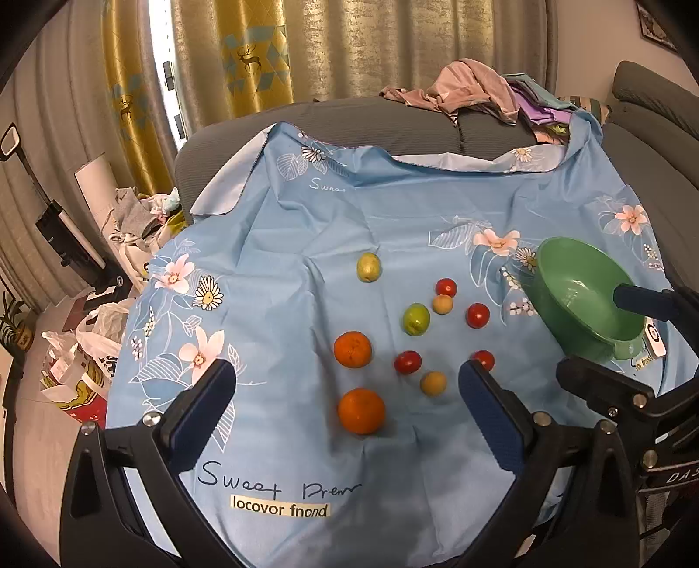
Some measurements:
To get the yellow-green fruit @ (367, 265) to the position of the green fruit @ (416, 318), move it in camera terms 2 inches right, 3 inches down and 3 inches back.
The horizontal direction the green bowl @ (576, 278) must move in the image to reach the yellow-green fruit @ (367, 265) is left.
The side of the image the cloth @ (258, 286) must move toward to reach the yellow-green fruit @ (367, 265) is the right.
